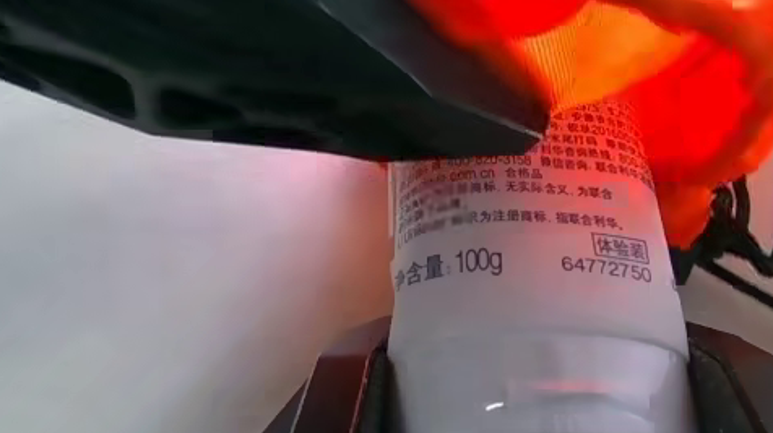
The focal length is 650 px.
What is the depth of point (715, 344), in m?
0.080
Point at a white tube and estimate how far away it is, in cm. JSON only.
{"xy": [525, 326], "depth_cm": 7.4}
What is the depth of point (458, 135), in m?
0.070
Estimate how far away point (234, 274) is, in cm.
11.7
